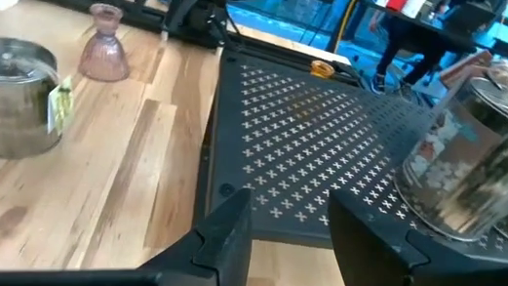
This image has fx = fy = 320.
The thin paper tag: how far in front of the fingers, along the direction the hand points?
~7.9 in
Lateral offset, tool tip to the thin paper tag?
left by 8.1 in
